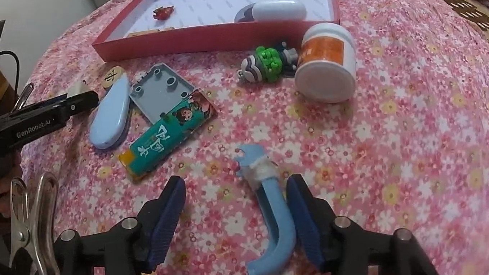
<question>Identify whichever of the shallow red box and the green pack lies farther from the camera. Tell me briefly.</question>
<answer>My answer is the shallow red box.</answer>
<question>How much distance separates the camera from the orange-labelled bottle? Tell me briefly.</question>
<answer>It's 11.8 cm away.</answer>
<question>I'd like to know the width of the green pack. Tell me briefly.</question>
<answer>About 2.4 cm across.</answer>
